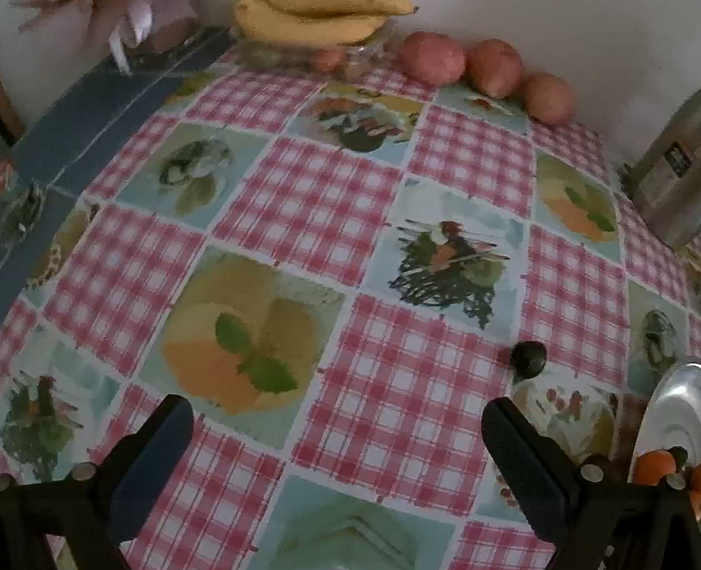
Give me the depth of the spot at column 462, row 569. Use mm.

It's about 161 millimeters away.

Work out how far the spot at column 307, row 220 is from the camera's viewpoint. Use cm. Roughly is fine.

Depth: 27 centimeters.

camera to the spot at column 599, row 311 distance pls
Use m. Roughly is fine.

Roughly 0.25 meters.

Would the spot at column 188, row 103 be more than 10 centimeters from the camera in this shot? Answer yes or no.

Yes.

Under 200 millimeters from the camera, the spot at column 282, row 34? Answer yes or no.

No.

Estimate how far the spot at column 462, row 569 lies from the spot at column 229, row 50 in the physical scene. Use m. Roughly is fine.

Around 0.62 meters, point to point.

